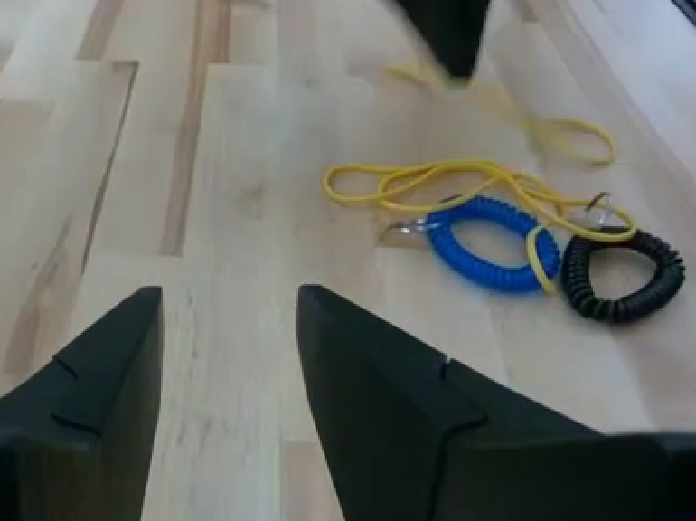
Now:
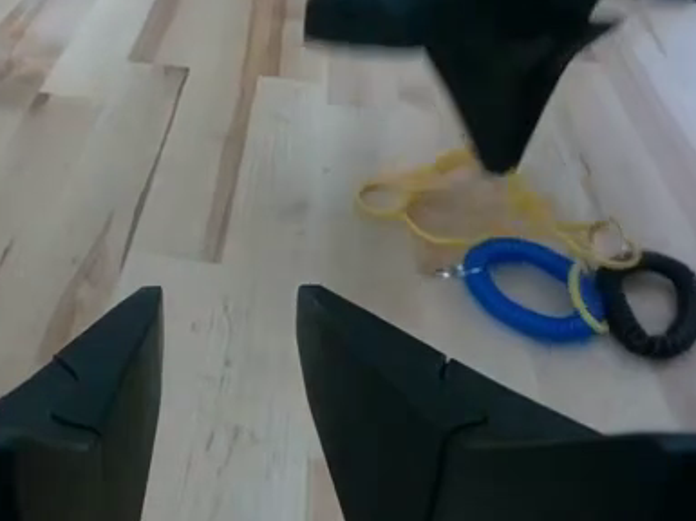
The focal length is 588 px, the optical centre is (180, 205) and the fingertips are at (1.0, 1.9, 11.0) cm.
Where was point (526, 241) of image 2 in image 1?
[488, 199]
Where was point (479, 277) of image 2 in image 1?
[439, 231]
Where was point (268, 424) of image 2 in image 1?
[238, 414]
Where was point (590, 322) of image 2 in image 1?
[538, 275]
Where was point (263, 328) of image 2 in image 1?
[228, 318]
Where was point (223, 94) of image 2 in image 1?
[174, 86]
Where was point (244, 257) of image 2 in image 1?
[205, 248]
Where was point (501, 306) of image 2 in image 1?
[458, 257]
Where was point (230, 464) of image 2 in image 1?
[203, 456]
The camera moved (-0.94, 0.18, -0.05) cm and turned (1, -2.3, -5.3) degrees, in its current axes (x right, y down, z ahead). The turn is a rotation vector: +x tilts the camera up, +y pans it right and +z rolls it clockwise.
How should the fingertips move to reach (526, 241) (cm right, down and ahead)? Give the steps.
In image 1: (488, 199)
Lens distortion: small, but the shift is too small to rely on once the turn is undone
Depth ≈ 26.8 cm
Right of the camera ≈ 16.0 cm
Down from the camera ≈ 1.6 cm
Offset = (right, down, depth) - fingertips = (16.0, 1.6, 26.8) - (1.0, 1.9, 11.0) = (15.0, -0.3, 15.8) cm
Between the fingers? no
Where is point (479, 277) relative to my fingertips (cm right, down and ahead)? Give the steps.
In image 1: (439, 231)
Lens distortion: too large to triangulate
Depth ≈ 25.5 cm
Right of the camera = (x - centre x) × depth / focal length = (479 - 180) × 25.5 / 588 = 13.0 cm
Down from the camera = (y - centre y) × depth / focal length = (277 - 205) × 25.5 / 588 = 3.1 cm
Offset = (right, down, depth) - fingertips = (13.0, 3.1, 25.5) - (1.0, 1.9, 11.0) = (12.0, 1.2, 14.5) cm
Between the fingers? no
